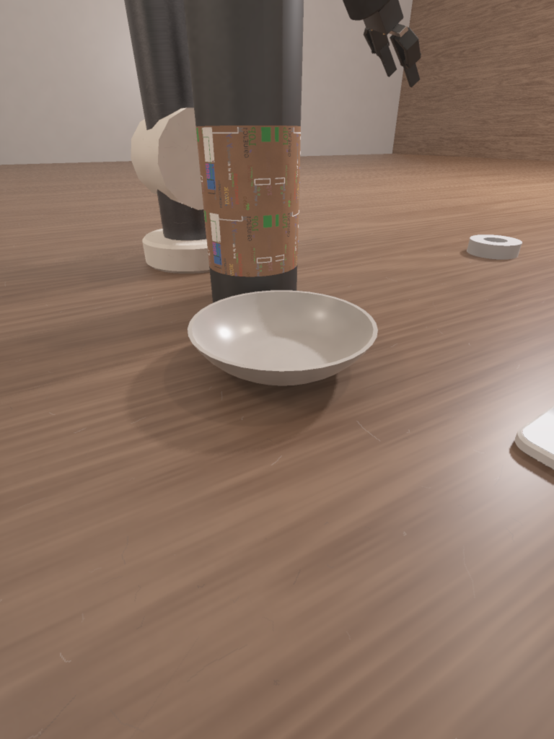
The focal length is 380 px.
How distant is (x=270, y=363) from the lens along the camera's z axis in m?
0.284

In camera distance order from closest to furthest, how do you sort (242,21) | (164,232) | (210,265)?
(242,21) → (210,265) → (164,232)

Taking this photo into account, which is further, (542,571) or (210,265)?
(210,265)

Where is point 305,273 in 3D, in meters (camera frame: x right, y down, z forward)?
(0.036, -0.122, 0.484)

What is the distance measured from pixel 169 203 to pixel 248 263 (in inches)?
7.85

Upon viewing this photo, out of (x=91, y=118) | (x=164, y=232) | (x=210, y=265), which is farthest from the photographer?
(x=91, y=118)

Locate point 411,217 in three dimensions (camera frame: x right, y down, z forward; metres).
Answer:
(0.286, -0.323, 0.811)

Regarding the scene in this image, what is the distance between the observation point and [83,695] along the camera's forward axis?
0.389 feet

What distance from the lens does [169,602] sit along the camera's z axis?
142 mm

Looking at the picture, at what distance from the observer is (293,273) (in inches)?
14.47

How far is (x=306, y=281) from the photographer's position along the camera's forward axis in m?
0.455

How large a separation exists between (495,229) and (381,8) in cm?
40.3

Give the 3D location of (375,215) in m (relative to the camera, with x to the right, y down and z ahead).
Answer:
(0.215, -0.337, 0.835)

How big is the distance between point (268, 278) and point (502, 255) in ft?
1.238

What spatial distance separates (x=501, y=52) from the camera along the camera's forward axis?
2692mm

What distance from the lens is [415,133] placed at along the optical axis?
347.0cm

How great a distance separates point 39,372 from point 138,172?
33.2 centimetres

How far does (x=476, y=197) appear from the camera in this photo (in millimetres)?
1073

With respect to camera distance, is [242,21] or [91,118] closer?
[242,21]

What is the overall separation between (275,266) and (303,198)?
82.8cm

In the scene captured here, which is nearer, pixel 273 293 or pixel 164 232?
pixel 273 293

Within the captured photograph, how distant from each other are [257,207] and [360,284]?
177mm

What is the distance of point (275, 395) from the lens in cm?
25.5
